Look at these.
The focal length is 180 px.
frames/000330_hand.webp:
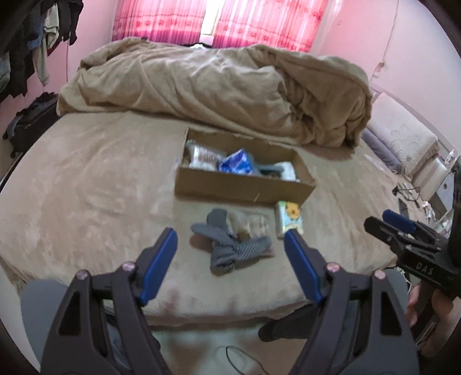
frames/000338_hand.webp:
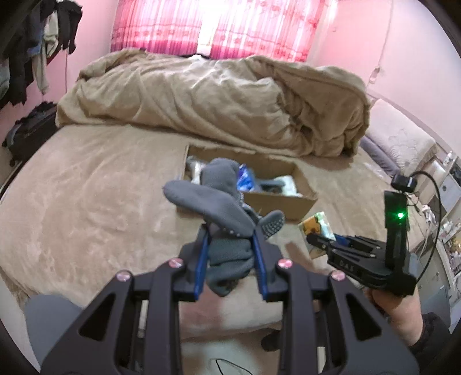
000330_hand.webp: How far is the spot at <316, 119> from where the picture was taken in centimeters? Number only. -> 53
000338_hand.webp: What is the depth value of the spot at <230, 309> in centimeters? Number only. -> 21
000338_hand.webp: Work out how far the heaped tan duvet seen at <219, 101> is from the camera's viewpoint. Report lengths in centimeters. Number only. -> 46
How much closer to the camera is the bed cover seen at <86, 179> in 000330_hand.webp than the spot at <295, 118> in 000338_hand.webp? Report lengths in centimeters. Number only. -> 30
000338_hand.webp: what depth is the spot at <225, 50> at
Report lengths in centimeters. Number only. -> 203
